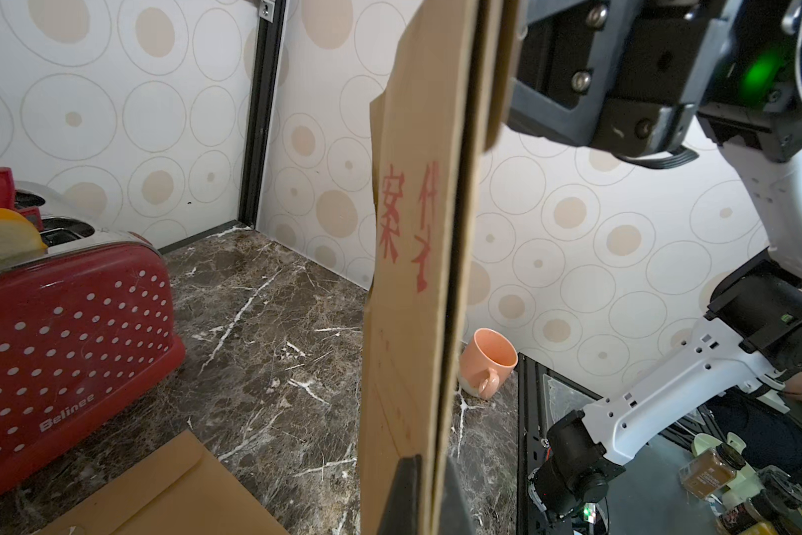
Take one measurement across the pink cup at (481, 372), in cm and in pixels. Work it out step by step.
True span ≈ 11.8 cm
Edge pixels: (469, 393), (502, 336)
Apparent span = √((502 - 469)² + (393 - 336)²) = 66 px
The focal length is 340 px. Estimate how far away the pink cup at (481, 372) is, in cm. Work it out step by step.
Depth = focal length × true span / apparent span = 340 × 11.8 / 66 = 60.8 cm
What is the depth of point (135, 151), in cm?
52.5
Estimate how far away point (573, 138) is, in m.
0.15
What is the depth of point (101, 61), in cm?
43.6
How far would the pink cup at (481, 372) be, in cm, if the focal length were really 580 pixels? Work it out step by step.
Depth = focal length × true span / apparent span = 580 × 11.8 / 66 = 103.7 cm
